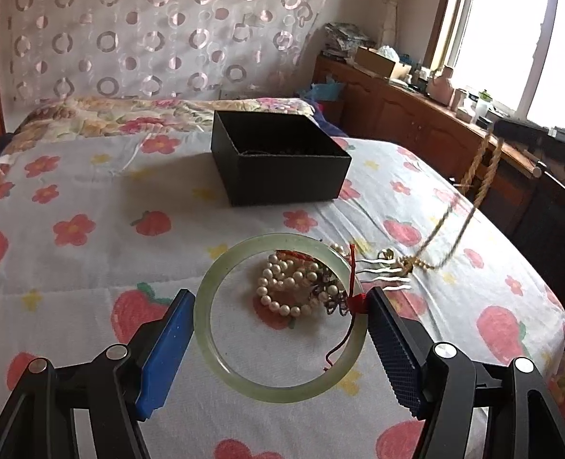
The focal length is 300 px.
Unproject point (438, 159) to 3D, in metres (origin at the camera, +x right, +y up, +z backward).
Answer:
(0.818, 0.358, -1.363)

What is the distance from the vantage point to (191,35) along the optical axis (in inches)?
63.18

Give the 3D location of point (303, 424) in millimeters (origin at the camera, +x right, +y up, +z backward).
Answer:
(13, -117, -149)

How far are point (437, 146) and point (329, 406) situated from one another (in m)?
1.524

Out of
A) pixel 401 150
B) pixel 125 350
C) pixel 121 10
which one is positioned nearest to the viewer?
pixel 125 350

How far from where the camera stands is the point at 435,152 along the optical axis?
1374 mm

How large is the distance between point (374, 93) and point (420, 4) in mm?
891

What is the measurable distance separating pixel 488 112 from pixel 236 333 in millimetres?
1855

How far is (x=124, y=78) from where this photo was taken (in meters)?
1.597

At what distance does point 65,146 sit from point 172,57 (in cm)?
175.1

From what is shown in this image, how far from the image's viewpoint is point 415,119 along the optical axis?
4.724ft

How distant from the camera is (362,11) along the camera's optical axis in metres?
1.892

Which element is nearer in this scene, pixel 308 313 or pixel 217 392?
pixel 217 392

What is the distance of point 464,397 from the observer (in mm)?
54

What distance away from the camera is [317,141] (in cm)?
36.1

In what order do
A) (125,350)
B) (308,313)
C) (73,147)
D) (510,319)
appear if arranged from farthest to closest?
(73,147) > (510,319) > (308,313) > (125,350)

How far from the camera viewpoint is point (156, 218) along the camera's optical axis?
25.8 cm

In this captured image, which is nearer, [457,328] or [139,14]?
[457,328]

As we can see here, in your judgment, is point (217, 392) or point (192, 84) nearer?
point (217, 392)

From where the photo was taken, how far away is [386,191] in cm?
38.9

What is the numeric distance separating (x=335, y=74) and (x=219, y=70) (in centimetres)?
85.0

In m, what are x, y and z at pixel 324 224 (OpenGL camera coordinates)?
(0.043, 0.005, -0.302)

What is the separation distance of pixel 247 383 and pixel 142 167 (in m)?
0.291
